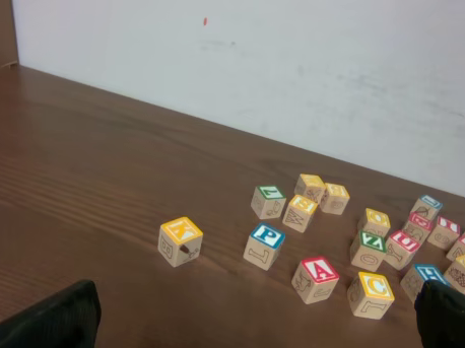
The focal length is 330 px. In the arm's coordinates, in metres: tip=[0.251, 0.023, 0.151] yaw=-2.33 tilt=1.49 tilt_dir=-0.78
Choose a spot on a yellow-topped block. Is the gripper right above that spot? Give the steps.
Yellow-topped block: at (373, 292)
Where the gripper would land: below the picture
Error right in the picture ≈ 0.149 m
Error up in the picture ≈ 0.144 m
Picture right, in the arm's axes = (cos(yaw), sin(yaw)) = (cos(-2.33), sin(-2.33)) = (-0.688, -0.725)
Picture up, in the arm's axes = (-sin(yaw), cos(yaw)) = (0.725, -0.688)
Move = error right · picture right + error up · picture up = 0.149 · (-0.688, -0.725) + 0.144 · (0.725, -0.688) = (0.002, -0.207) m
Goal = tip + move = (0.251, 0.023) + (0.002, -0.207) = (0.253, -0.184) m
Distance to move = √(0.002² + (-0.207)²) = 0.207 m
Lined up (within 0.02 m)? 0.207 ≥ 0.02, so no
